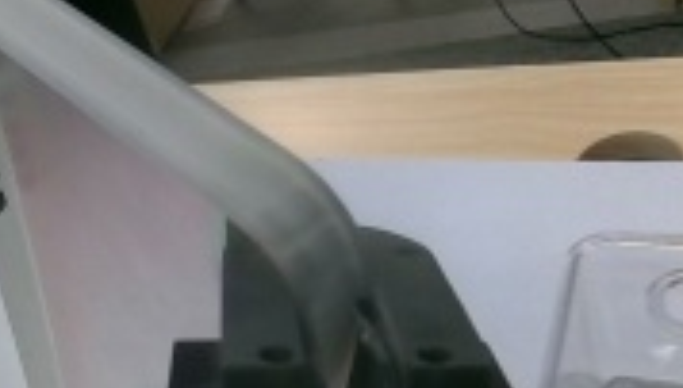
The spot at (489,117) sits 476 mm from the camera.
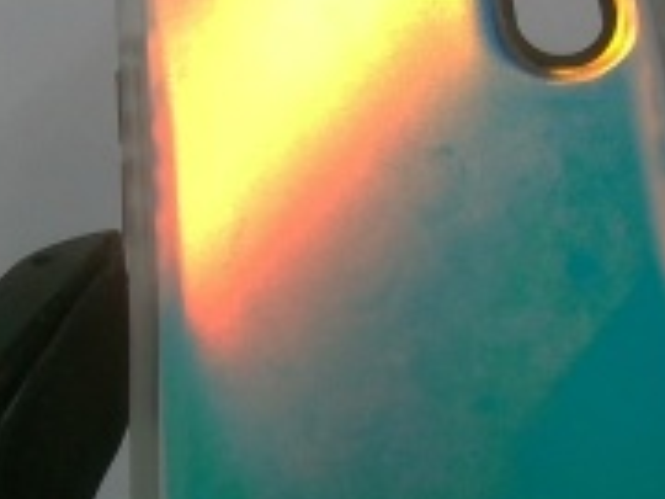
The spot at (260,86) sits 92 mm from the camera.
